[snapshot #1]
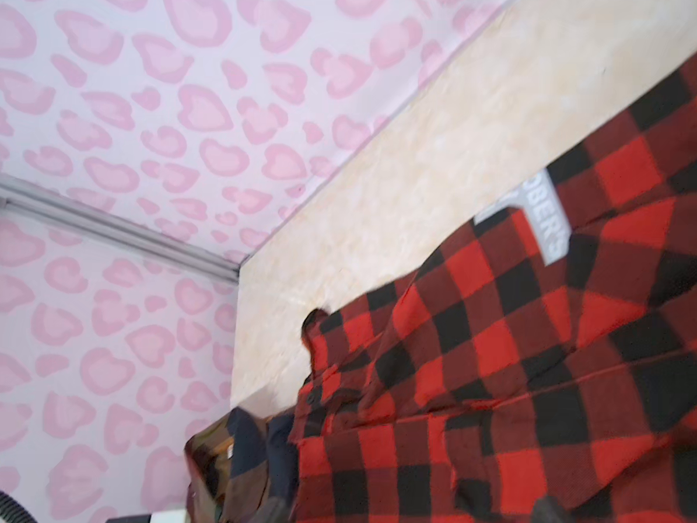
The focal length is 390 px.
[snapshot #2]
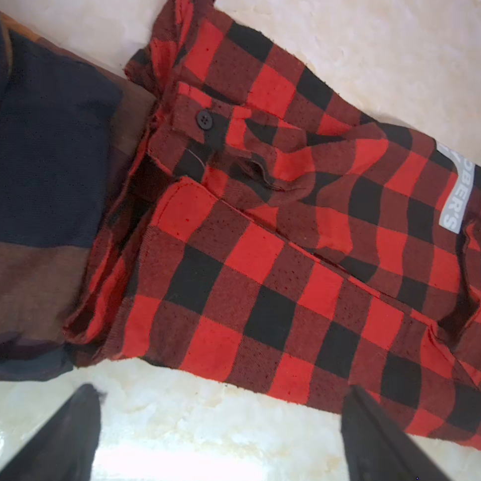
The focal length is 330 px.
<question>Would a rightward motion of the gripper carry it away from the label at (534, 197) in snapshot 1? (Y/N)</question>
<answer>N.</answer>
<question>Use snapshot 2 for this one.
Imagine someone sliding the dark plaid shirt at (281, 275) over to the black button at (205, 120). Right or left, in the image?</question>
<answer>Left.</answer>
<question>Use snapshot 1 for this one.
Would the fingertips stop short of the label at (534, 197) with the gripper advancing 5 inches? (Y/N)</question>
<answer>Y.</answer>
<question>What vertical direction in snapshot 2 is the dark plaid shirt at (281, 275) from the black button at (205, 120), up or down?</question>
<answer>Down.</answer>
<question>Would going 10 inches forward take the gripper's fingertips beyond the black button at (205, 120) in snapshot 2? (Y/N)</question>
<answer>Y.</answer>
